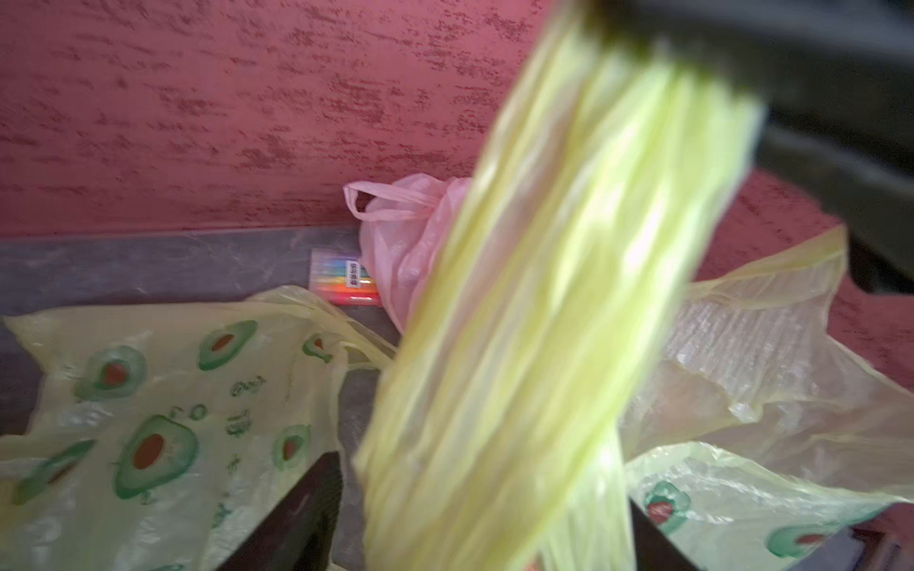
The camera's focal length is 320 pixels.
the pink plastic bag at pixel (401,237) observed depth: 43.5 centimetres
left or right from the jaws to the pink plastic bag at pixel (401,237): Left
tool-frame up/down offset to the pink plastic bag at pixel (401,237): Down by 5.6 centimetres
